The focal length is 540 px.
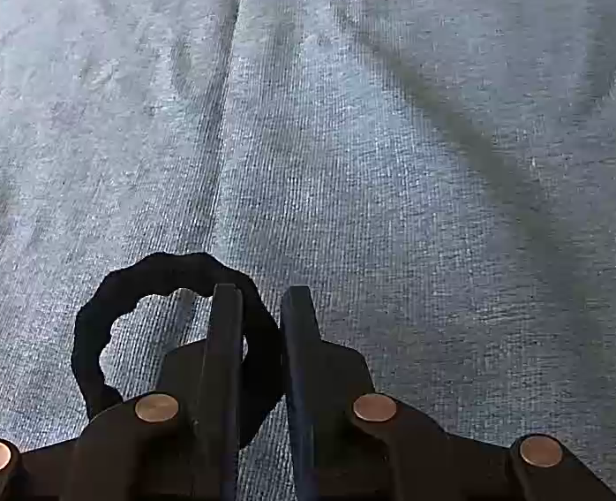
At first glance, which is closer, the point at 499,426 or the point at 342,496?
the point at 342,496

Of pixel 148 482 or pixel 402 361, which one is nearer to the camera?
pixel 148 482

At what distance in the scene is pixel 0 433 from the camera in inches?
6.25

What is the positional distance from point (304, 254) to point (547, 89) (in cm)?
9.9

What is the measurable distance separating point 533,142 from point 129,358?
144 mm

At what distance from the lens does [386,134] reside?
17.9cm

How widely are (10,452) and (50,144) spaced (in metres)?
0.196

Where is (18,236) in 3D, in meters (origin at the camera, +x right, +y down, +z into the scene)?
(-0.121, -0.003, 0.205)

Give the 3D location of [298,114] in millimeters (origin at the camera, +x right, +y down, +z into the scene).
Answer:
(-3, -50, 196)

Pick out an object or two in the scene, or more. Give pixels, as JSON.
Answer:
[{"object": "black ring-shaped hair tie", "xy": [121, 327]}]

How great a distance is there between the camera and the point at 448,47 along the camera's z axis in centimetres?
19.0

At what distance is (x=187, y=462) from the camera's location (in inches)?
2.96

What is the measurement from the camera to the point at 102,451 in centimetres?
7.1

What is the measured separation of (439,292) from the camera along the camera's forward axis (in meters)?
0.147

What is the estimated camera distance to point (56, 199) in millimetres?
210

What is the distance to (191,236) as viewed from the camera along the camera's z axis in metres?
0.183

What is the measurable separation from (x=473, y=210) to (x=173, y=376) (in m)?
0.102

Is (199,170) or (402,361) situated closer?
(402,361)
